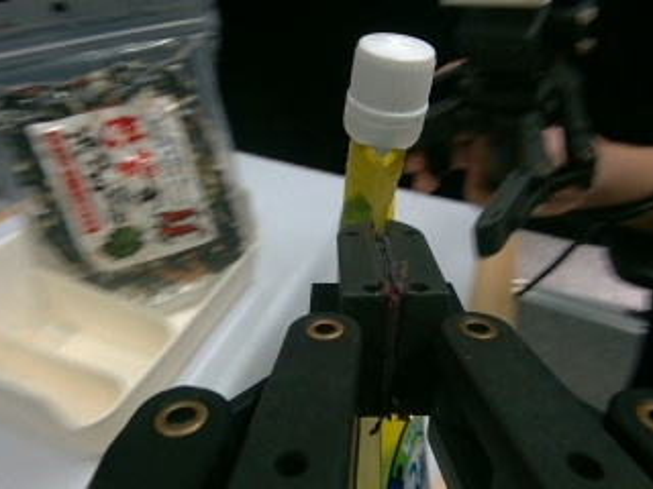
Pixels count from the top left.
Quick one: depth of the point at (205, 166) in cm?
35.9cm
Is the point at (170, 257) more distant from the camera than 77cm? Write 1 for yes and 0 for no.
0
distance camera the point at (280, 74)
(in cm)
99.0cm
